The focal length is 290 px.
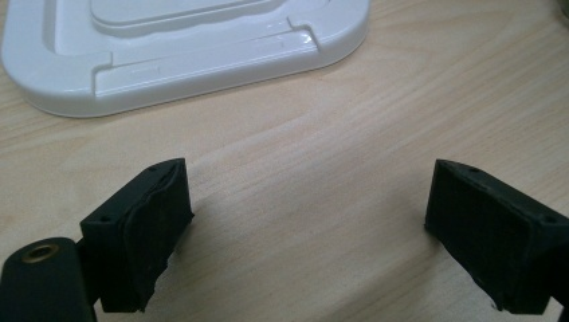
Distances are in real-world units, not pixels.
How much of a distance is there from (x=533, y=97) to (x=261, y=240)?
0.440 feet

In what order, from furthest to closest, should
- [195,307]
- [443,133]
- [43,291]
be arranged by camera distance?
[443,133]
[195,307]
[43,291]

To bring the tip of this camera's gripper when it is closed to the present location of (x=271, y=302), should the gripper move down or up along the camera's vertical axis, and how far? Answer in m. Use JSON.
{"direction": "down", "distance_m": 0.037}

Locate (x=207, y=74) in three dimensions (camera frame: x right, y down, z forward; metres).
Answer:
(-0.032, -0.036, 0.121)

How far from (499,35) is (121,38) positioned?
186mm

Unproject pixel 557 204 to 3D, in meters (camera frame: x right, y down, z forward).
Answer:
(0.099, 0.016, 0.105)

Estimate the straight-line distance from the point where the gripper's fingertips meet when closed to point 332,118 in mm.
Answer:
29

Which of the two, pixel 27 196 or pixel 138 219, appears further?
pixel 27 196

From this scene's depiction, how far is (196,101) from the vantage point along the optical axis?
0.415 ft

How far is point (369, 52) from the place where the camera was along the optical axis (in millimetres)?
140

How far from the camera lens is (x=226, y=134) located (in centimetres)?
11.9

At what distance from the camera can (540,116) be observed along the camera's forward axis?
4.87 inches

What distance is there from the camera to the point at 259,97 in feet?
0.418

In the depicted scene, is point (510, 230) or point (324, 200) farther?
point (324, 200)

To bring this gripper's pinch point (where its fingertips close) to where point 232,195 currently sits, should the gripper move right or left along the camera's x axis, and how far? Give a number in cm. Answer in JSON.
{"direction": "left", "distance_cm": 2.8}

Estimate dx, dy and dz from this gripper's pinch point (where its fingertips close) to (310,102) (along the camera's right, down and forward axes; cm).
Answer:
(0.2, -3.3, 1.3)

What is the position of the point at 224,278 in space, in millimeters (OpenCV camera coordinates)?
(-19, 38, 93)

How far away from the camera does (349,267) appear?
0.312 ft

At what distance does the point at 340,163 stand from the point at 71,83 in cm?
11.1

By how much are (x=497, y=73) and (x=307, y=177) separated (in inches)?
4.14

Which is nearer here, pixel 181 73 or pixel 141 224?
pixel 141 224

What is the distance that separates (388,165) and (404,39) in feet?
0.240

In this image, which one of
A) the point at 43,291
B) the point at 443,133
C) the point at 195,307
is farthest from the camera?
the point at 443,133

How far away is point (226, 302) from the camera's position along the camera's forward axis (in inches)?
3.55

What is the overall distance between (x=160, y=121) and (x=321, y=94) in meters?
0.070

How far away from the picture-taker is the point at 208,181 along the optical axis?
0.109 m

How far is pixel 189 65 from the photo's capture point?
0.401 feet
